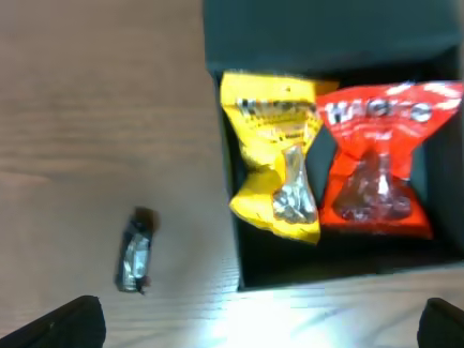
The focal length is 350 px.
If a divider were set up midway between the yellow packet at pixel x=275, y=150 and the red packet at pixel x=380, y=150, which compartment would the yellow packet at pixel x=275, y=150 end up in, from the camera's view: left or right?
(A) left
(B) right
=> A
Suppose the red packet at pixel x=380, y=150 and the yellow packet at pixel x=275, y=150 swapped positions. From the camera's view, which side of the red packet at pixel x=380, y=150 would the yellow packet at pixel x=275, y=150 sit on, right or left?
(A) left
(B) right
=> B
